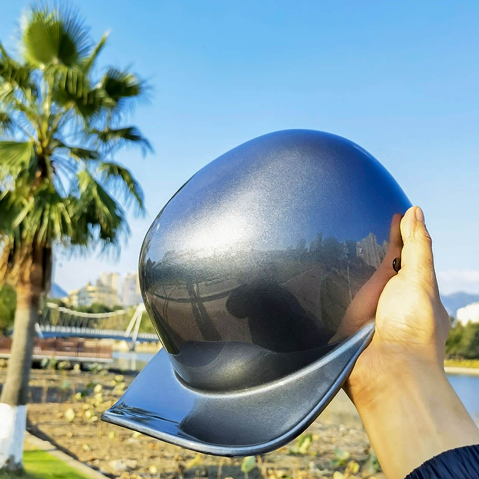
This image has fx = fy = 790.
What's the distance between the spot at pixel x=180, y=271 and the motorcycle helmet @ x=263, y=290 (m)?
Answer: Close to 0.063 m.
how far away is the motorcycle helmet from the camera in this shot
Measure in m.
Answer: Roughly 0.555 m from the viewpoint.
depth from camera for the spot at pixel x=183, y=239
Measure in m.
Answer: Somewhere near 0.579 m.
